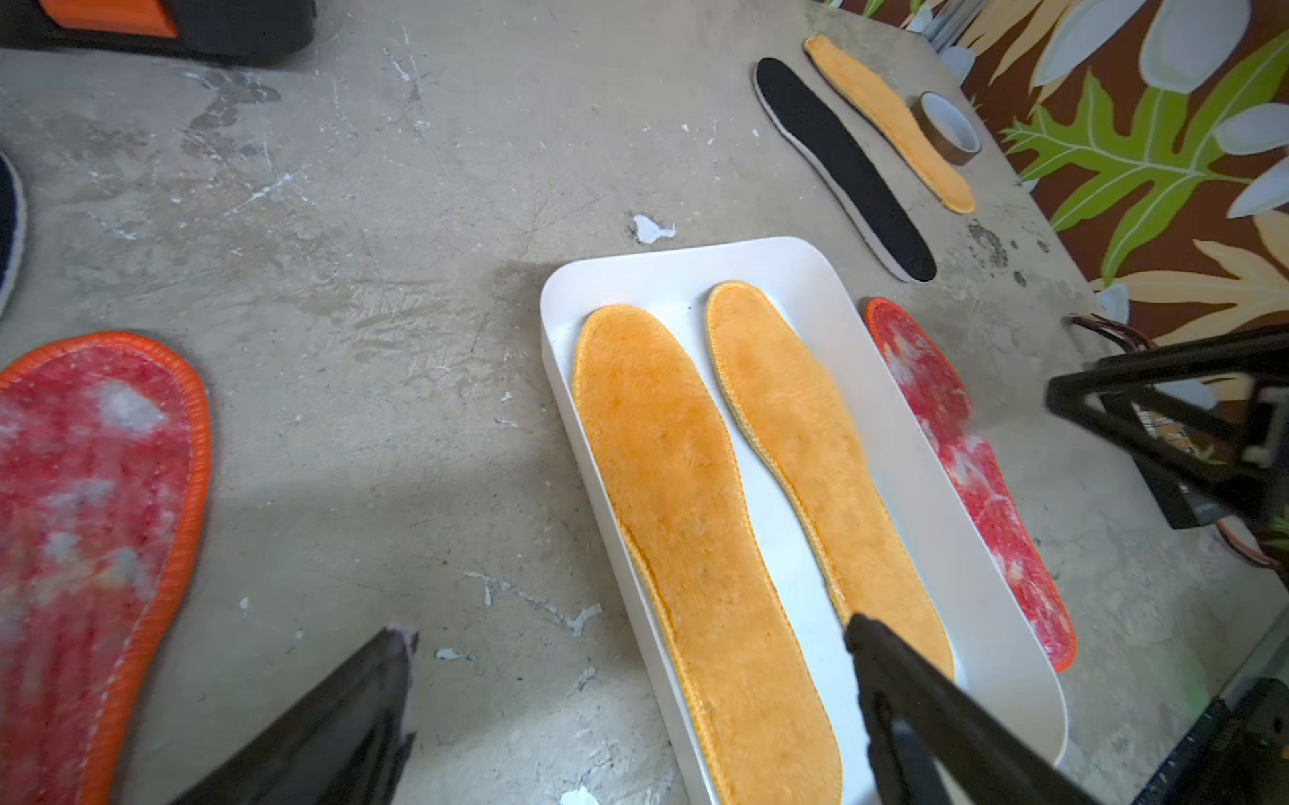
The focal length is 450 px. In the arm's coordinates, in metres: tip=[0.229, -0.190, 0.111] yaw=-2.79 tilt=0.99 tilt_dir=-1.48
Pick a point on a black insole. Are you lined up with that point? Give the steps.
Black insole: pixel (803, 113)
Going straight down, the gripper lands at: (549, 646)
Offset right in the image ~ 0.190 m
Offset up in the image ~ 0.395 m
Image right, in the arm's axes = (cos(yaw), sin(yaw)) = (cos(-2.79), sin(-2.79)) = (-0.939, -0.344)
Image up, in the arm's axes = (-sin(yaw), cos(yaw)) = (0.344, -0.939)
Move = offset right * image right + offset up * image up = 0.190 * (-0.939, -0.344) + 0.395 * (0.344, -0.939) = (-0.043, -0.436) m
New position = tip + move = (0.229, -0.190) + (-0.043, -0.436) = (0.186, -0.626) m
Distance to move = sqrt((-0.043)**2 + (-0.436)**2) = 0.438 m
Lined up (within 0.02 m)? 0.438 >= 0.02, so no
